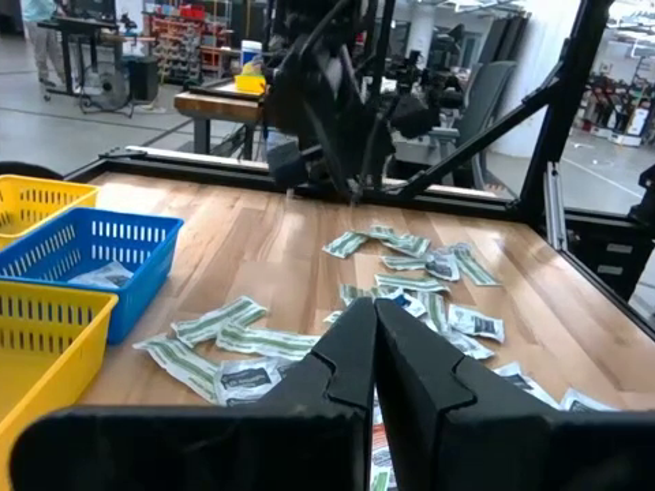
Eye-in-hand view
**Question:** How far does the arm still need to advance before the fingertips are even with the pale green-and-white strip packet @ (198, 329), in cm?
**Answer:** 23.7 cm in the pointing direction.

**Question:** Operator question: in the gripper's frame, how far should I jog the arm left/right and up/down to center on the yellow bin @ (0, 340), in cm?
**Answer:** Go 25.4 cm to the left and 11.6 cm down.

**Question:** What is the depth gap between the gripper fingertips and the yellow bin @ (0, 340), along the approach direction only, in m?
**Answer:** I'd say 0.181 m.

